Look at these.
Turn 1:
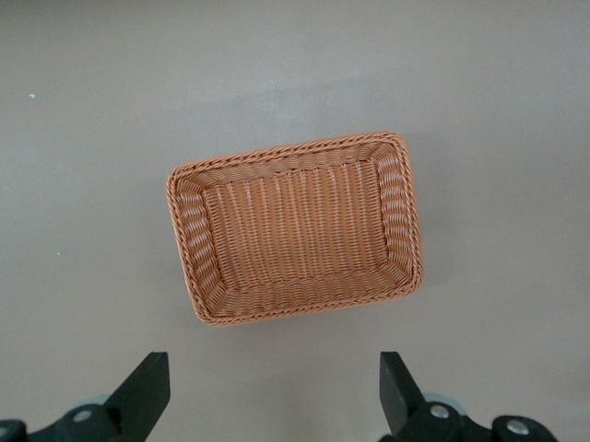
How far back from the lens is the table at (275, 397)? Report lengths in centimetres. 61.3
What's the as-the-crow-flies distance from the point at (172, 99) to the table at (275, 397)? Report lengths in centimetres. 51.4
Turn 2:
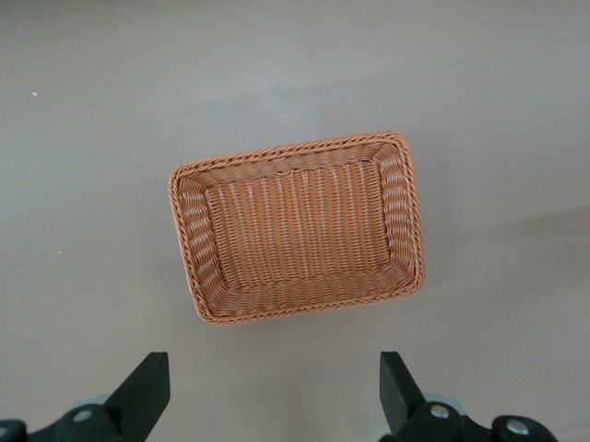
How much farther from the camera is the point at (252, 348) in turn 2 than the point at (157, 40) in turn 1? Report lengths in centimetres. 7.9
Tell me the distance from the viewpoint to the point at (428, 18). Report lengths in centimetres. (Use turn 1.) 52.1
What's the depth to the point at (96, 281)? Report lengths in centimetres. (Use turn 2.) 57.6
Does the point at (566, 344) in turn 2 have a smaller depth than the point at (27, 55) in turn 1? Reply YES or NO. NO.
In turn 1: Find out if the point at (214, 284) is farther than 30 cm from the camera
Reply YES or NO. YES.
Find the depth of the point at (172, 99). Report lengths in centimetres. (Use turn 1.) 53.4
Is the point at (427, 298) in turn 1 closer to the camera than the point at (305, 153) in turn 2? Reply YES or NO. NO.
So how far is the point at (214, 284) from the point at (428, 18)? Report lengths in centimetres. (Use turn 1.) 51.5
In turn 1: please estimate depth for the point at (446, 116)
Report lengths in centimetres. 54.4
